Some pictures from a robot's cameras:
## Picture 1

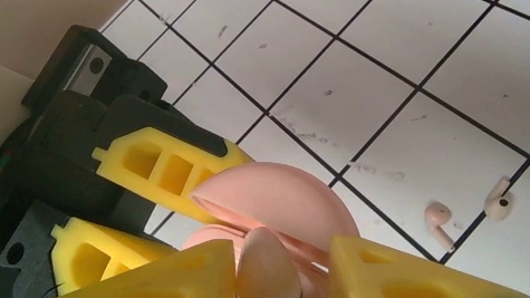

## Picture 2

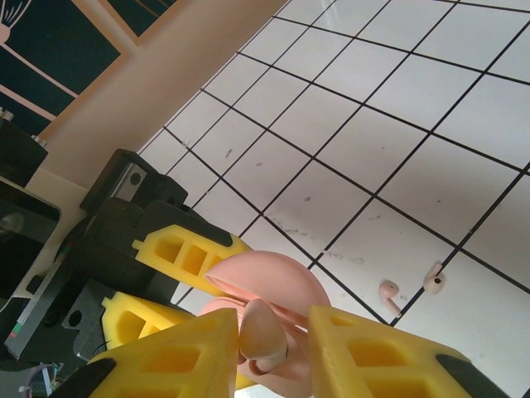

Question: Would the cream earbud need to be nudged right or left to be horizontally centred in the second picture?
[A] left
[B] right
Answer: A

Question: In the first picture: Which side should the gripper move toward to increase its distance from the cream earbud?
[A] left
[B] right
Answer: A

